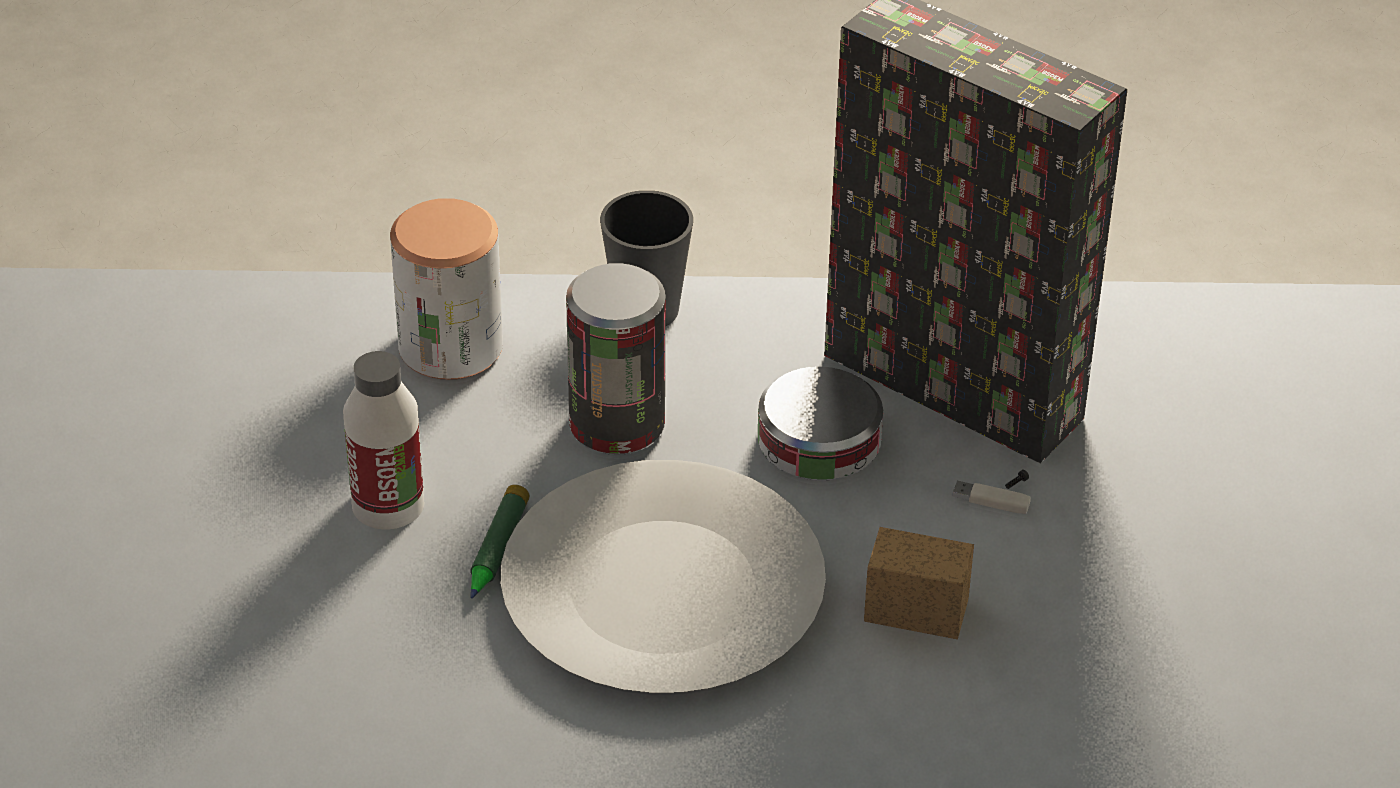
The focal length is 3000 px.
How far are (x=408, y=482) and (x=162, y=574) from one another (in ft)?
0.561

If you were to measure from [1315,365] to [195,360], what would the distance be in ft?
2.600

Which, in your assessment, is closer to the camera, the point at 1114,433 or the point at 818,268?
the point at 1114,433

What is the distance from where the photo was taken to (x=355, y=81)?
3.419 metres

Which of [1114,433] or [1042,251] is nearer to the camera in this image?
[1042,251]

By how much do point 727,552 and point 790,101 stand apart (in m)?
1.491

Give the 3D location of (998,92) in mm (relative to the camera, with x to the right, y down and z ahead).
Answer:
(188, -189, 1884)

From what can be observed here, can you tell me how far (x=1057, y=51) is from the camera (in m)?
3.476

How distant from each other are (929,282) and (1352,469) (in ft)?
1.046

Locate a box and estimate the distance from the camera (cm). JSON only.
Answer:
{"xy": [969, 221], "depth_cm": 196.0}

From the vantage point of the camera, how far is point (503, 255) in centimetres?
319.2

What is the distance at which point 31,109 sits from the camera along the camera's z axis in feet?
11.066

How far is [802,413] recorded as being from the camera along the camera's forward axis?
79.96 inches

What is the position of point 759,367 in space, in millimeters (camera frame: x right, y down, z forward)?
(42, -19, 2118)

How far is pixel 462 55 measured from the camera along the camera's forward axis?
3458 mm

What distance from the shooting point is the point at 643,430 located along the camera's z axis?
2037 mm

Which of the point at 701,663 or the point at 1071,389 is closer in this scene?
the point at 701,663

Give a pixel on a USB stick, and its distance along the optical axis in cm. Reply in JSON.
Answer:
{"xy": [992, 497], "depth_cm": 201.0}

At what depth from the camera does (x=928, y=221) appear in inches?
78.12
